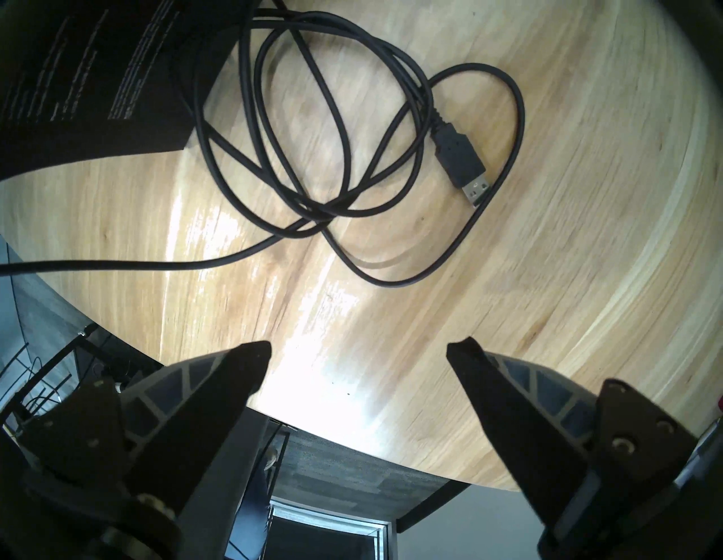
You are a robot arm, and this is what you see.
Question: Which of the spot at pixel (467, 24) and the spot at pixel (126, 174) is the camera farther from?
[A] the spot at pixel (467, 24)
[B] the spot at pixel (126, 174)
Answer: B

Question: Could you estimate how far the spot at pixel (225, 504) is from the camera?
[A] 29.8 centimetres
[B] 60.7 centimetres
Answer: A

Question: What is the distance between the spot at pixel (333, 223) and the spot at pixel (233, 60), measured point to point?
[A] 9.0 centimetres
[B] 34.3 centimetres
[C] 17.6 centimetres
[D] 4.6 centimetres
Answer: A

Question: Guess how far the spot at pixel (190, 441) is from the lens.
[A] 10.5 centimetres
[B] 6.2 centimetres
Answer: B

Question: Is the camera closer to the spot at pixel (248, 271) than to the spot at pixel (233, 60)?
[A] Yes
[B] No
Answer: B

